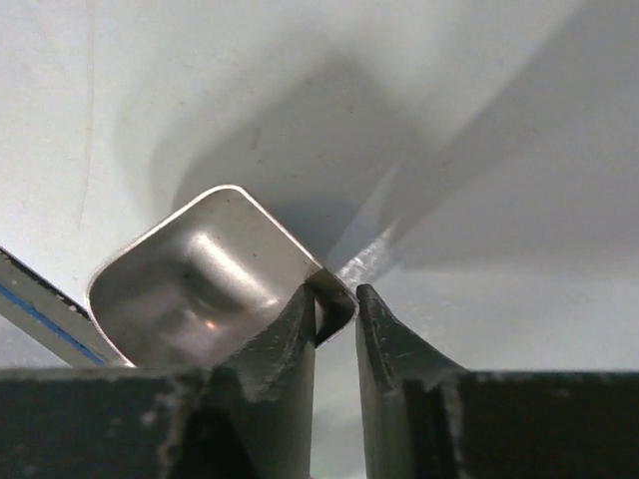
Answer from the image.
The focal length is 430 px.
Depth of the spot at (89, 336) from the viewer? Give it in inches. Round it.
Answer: 13
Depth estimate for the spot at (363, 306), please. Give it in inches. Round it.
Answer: 5
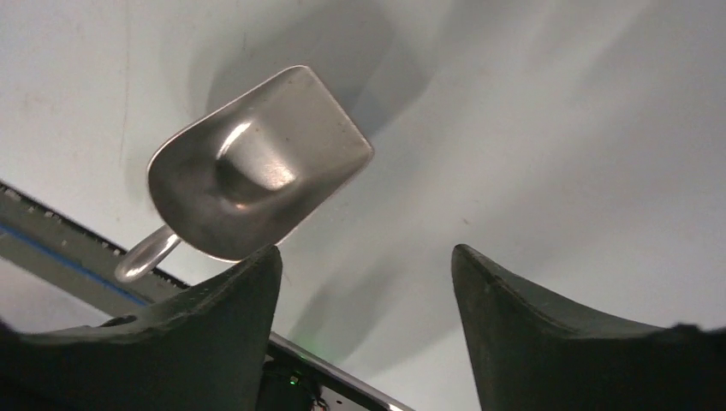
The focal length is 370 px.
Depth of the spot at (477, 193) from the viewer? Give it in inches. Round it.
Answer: 8
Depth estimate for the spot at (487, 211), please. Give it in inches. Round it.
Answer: 8
